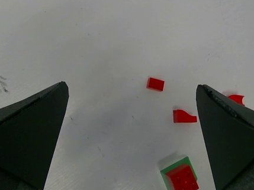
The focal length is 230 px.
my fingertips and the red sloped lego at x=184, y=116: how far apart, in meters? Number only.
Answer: 0.221
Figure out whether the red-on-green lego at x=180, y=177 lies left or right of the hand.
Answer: right
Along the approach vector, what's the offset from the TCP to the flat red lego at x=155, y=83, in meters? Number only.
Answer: 0.118
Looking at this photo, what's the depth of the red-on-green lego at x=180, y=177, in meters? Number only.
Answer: 0.297
